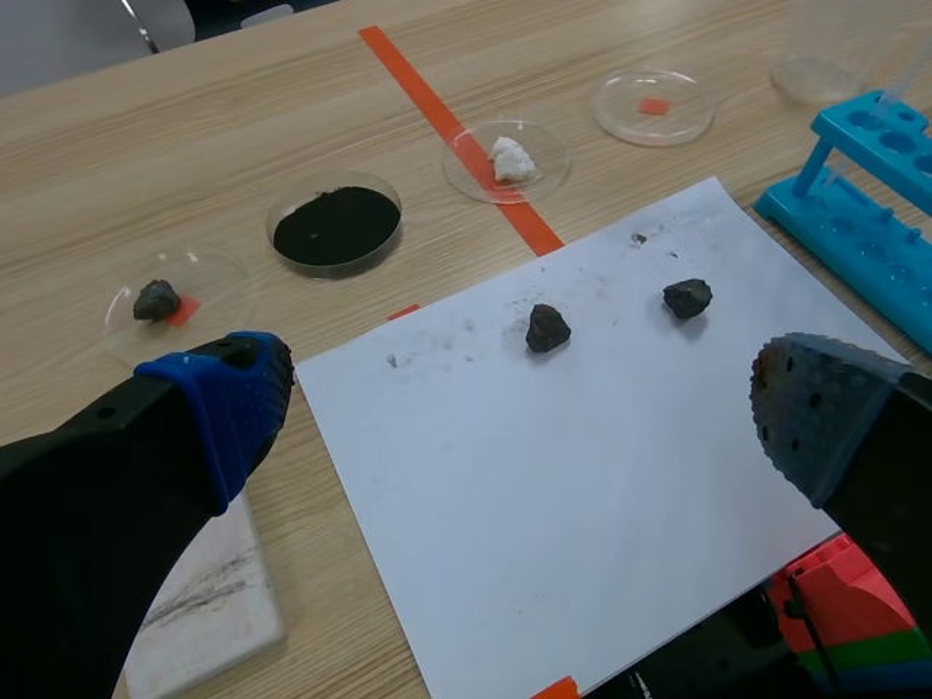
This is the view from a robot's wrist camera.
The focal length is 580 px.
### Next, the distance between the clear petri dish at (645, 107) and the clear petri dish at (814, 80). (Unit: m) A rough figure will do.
Roughly 0.13 m.

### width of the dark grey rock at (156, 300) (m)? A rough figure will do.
About 0.03 m across.

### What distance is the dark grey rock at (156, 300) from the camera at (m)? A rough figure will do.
It's about 0.34 m away.

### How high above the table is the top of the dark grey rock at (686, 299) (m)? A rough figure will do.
Its top is 0.02 m up.

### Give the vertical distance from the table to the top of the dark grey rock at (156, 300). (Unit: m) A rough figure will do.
It reaches 0.02 m.

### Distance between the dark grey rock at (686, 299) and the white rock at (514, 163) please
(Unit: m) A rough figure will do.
~0.16 m

